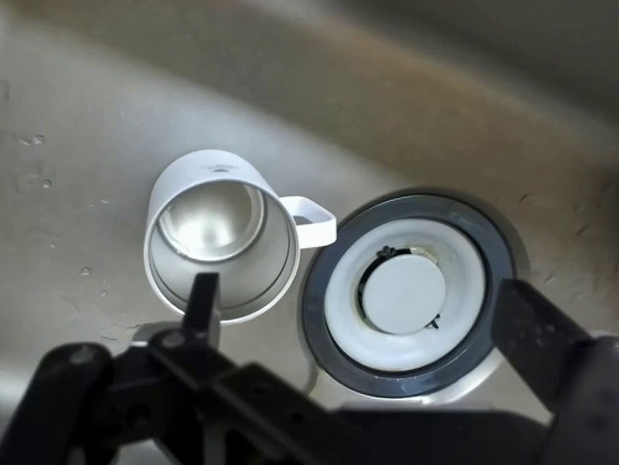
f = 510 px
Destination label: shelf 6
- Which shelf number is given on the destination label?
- Shelf 6
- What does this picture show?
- A white mug with a metallic interior lies on its side in a metal sink next to a round drain, with a dark gripper in the foreground.
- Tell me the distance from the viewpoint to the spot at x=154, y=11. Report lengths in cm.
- about 31.4 cm
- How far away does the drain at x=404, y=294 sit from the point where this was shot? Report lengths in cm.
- about 45.0 cm
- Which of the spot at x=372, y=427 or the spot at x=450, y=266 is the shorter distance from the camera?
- the spot at x=372, y=427
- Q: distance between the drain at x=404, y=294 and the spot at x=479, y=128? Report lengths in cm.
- about 14.9 cm
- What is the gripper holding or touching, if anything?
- It doesn't appear to be holding anything.
